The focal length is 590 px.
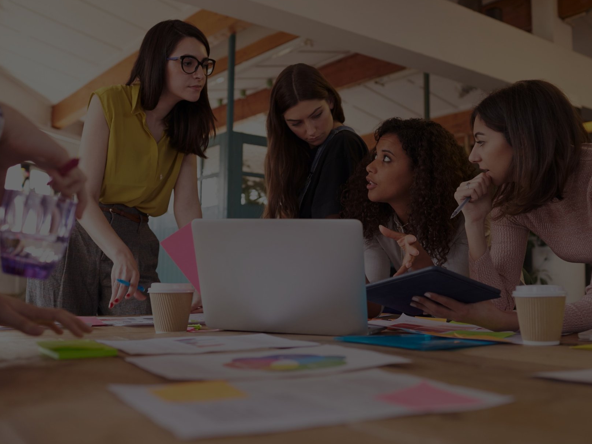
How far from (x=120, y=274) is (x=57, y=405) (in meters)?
0.91

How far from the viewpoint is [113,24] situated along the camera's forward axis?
14.9 ft

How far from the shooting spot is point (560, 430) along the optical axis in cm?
41

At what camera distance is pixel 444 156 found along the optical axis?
1.97 meters

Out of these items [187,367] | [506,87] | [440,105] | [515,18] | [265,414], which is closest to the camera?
[265,414]

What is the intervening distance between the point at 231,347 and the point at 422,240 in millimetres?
1220

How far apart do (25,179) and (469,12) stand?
15.7 feet

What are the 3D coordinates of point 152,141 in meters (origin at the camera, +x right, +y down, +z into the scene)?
(-0.44, -0.24, 1.79)

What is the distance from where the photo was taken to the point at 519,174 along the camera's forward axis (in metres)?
1.44

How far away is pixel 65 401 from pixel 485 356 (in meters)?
0.52

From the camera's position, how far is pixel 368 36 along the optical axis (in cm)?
360

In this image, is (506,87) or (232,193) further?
(232,193)

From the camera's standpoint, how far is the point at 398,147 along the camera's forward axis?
6.51 ft

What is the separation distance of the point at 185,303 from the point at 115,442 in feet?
2.52

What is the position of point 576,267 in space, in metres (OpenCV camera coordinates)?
(2.96, 0.48, 6.12)

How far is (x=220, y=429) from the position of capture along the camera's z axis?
0.38 metres

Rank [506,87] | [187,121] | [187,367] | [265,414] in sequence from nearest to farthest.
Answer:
1. [265,414]
2. [187,367]
3. [506,87]
4. [187,121]

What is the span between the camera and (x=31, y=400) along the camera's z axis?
19.3 inches

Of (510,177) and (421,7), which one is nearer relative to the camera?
(510,177)

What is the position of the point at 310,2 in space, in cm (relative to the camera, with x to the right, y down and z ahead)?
(8, -125, 334)

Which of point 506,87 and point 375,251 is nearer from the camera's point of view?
point 506,87

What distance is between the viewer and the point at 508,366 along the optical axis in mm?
684

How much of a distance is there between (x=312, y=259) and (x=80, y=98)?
5732 millimetres
